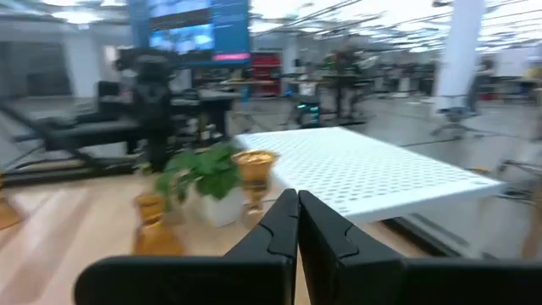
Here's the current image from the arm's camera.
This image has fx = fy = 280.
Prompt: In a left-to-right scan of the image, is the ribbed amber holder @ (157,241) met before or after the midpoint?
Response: Before

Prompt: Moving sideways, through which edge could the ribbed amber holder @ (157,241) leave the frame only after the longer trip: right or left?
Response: Right

